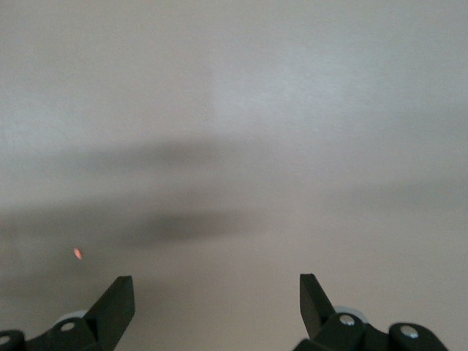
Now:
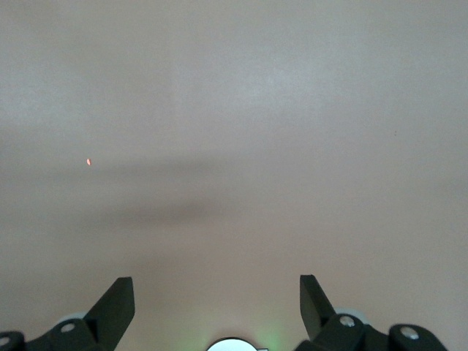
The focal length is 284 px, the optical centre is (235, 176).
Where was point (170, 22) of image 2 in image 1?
[202, 21]
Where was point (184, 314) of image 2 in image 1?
out of view
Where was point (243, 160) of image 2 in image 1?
[327, 247]
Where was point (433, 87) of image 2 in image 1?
out of view
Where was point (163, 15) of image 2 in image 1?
[191, 11]
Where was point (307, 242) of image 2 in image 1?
out of view
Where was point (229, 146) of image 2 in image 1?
[305, 226]
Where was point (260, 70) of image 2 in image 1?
[360, 98]
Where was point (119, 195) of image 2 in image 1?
hidden
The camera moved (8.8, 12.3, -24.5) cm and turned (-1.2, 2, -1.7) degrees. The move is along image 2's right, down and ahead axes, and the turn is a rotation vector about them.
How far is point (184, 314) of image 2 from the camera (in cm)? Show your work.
In image 1: out of view, so can't triangulate
Depth by eye ≈ 69.6 cm
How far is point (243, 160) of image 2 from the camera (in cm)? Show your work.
In image 1: (327, 247)
Lens distortion: small
Corrected for the turn = (327, 247) rotated by (1.2, -2, 1.7) degrees = (314, 243)
Disparity in y = 243 - 160 = 83 px
Pixels from centre = 243 - 176 = 67 px
Depth = (focal length * move down - pixels from centre * move ahead) / disparity = (284 * 12.3 - 67 * (-24.5)) / 83 = (3493.2 - (-1641.5)) / 83 = 5134.7 / 83 = 61.9 cm
